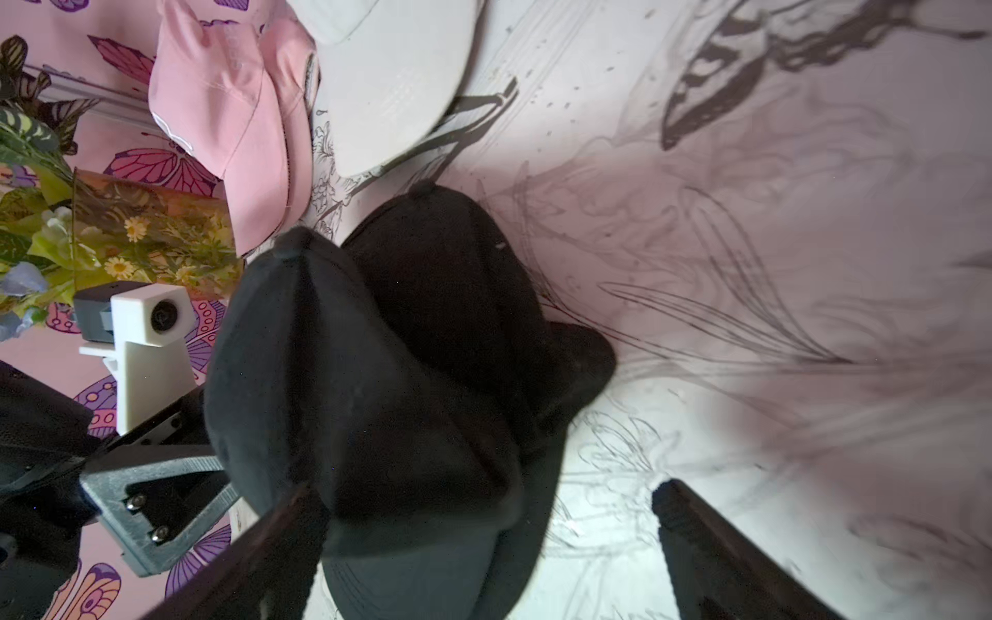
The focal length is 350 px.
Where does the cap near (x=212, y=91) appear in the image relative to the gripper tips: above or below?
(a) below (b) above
(b)
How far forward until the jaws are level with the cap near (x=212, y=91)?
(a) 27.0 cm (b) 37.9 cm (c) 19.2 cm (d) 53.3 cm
(a)
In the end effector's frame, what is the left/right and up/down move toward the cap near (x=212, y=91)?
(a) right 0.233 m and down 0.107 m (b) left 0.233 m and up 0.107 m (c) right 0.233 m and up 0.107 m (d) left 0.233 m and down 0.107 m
(b)
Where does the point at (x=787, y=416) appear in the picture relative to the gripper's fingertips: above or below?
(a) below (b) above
(b)
